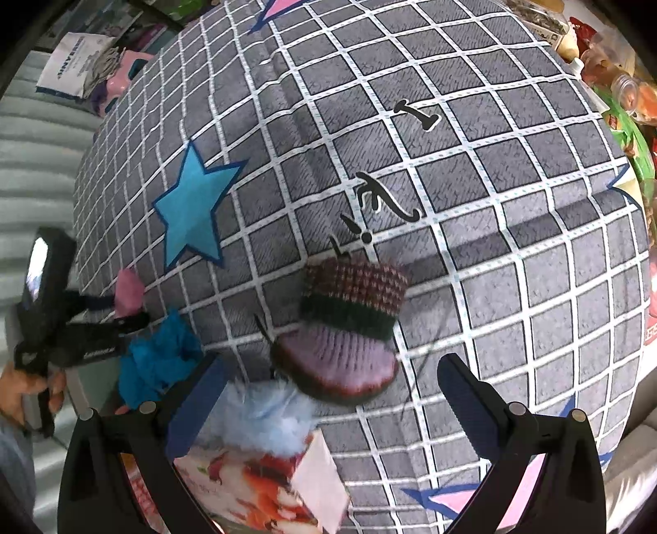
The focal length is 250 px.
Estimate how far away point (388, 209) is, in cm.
14.2
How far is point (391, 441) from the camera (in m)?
0.156
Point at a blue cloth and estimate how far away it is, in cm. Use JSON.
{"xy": [163, 360], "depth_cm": 15.2}
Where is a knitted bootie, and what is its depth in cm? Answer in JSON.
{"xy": [338, 360], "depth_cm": 10.6}
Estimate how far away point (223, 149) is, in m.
0.175
